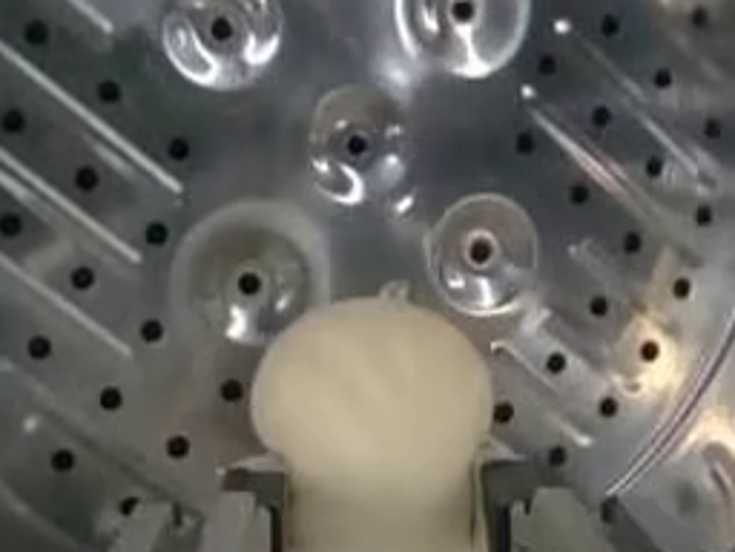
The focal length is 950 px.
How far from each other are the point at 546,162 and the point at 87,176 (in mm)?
140

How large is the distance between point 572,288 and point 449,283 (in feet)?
0.135

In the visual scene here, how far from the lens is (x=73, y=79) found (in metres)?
0.262

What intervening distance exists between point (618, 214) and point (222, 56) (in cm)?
13.5

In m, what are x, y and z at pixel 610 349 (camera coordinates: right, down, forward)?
(0.078, 0.023, 0.309)

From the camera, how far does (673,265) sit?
1.029 ft

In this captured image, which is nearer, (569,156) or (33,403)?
(33,403)

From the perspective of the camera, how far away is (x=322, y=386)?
0.791ft

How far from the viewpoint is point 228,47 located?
0.271 m

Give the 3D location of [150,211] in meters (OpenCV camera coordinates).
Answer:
(-0.063, -0.019, 0.274)

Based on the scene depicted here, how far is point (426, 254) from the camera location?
0.293 meters

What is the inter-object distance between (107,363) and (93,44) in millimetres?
91

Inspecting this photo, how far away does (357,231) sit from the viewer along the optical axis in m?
0.287

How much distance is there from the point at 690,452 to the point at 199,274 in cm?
16.3

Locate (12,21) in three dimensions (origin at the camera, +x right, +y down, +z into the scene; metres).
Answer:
(-0.097, -0.069, 0.256)

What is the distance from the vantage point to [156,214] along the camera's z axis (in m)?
0.274

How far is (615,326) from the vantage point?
30.9cm

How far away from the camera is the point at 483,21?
0.290m

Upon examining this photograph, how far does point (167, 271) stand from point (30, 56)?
71mm

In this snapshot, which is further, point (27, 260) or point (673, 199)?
point (673, 199)

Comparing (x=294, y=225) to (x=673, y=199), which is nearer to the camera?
(x=294, y=225)
